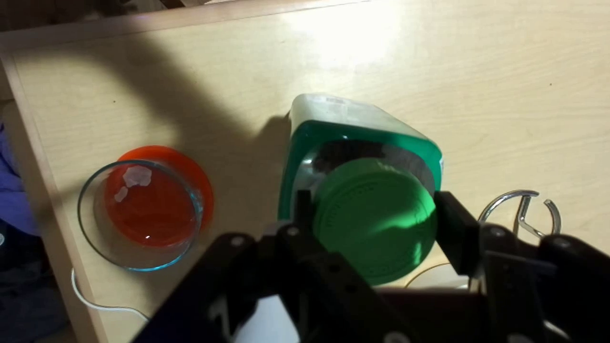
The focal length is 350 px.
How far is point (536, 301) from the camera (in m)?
0.084
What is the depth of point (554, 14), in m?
0.486
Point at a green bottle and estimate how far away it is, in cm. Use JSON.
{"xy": [365, 162], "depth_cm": 15.5}
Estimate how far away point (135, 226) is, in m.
0.517
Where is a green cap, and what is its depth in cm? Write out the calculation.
Location: (375, 213)
Edge pixels: (326, 177), (425, 256)
Size in pixels = √((425 − 326)² + (256 − 177)²) = 127 px
Actual size ≈ 5.5 cm
Depth = focal length × actual size ÷ size in pixels = 350 × 5.5 ÷ 127 = 15.2 cm
